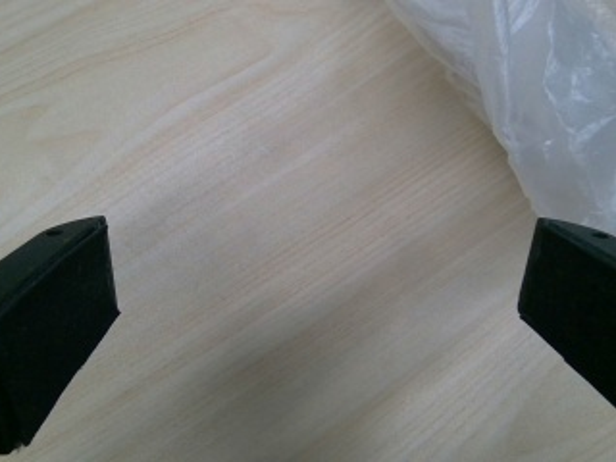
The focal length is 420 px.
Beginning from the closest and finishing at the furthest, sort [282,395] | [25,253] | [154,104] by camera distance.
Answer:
[25,253]
[282,395]
[154,104]

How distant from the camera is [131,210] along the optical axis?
5.60 inches

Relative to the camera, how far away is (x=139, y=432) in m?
0.12

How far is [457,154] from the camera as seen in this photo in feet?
0.51

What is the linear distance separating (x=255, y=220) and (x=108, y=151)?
0.06 m

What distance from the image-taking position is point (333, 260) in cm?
14.3

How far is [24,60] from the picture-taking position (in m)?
0.15

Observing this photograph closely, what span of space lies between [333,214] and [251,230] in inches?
1.15

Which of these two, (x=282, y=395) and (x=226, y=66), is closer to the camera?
(x=282, y=395)

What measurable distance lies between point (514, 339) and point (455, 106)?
0.284 feet

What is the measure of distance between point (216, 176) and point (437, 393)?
103mm

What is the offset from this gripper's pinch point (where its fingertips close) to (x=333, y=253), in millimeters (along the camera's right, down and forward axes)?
(4, 5, 31)

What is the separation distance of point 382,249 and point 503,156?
5.9 cm

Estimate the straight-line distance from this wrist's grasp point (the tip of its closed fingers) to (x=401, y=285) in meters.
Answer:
0.04

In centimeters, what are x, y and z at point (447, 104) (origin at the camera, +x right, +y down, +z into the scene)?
(5.3, -4.8, 16.2)

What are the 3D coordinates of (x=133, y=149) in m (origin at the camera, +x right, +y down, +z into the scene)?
(-0.063, -0.030, 0.148)

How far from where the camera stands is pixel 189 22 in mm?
163

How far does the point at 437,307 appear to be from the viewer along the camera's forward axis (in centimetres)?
14.1

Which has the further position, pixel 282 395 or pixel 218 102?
pixel 218 102

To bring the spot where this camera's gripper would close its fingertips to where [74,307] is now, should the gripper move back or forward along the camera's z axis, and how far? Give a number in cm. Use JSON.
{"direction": "back", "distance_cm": 3.7}

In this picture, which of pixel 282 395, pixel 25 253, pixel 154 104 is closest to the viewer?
pixel 25 253

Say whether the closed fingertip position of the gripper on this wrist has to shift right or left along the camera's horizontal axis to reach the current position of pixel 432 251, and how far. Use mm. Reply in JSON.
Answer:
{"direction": "right", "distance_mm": 38}

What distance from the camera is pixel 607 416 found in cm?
13.6

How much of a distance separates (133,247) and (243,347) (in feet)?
0.17

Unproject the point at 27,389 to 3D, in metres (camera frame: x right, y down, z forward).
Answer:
(-0.044, 0.025, 0.063)

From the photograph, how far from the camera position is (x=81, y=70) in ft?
0.51

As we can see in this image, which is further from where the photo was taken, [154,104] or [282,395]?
[154,104]
